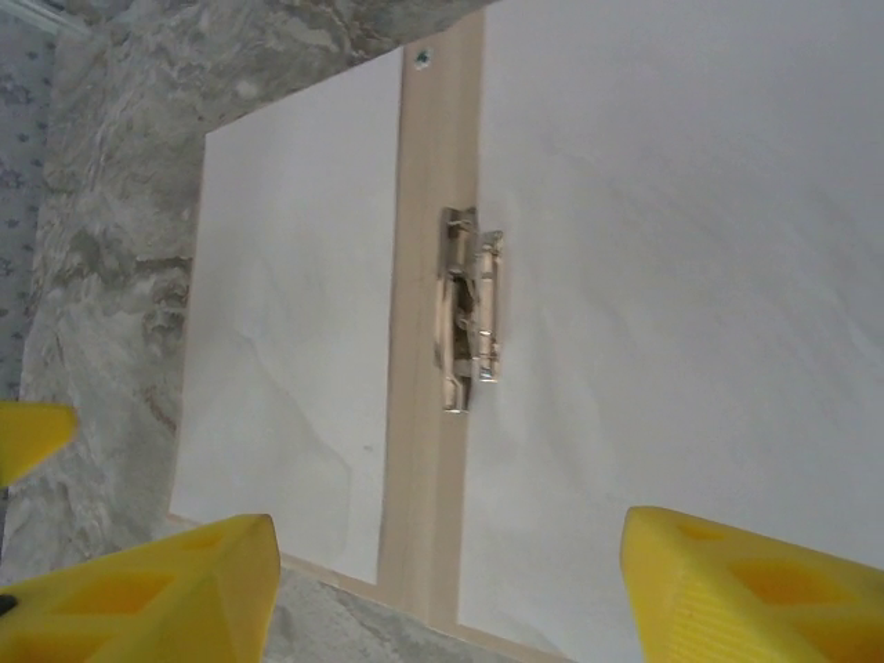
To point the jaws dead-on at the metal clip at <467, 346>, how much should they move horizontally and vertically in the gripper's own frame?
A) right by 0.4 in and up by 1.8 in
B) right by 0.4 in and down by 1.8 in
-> B
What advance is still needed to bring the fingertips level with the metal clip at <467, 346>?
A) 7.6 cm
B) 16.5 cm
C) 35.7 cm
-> B
